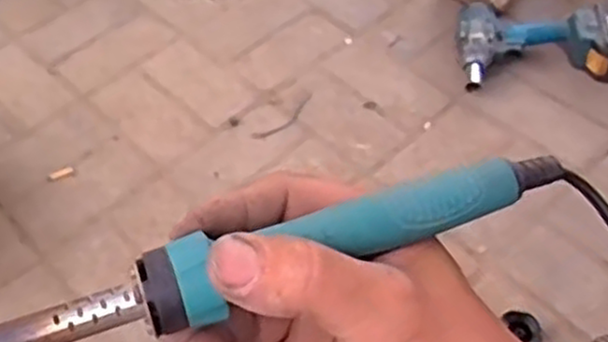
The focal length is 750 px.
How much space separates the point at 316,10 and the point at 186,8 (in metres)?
0.212

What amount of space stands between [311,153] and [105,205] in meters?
0.285

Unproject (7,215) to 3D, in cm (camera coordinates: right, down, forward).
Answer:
(-39.2, 5.9, 96.1)

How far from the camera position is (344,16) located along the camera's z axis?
118.6 centimetres

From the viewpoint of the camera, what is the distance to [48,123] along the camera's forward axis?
106.3 centimetres

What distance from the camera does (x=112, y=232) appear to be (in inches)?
37.26

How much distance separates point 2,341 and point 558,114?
3.166ft

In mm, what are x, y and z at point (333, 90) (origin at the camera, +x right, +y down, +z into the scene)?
(40, -118, 1095)

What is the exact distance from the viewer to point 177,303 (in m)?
0.221

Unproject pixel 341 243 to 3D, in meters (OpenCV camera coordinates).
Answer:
(0.011, 0.022, 0.236)

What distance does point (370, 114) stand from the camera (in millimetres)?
1066

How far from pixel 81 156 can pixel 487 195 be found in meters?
0.861

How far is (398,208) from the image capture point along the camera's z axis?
0.245 m

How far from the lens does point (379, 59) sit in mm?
1133

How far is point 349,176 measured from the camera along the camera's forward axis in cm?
101.9

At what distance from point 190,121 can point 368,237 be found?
843mm

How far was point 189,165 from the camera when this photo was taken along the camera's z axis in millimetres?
1005
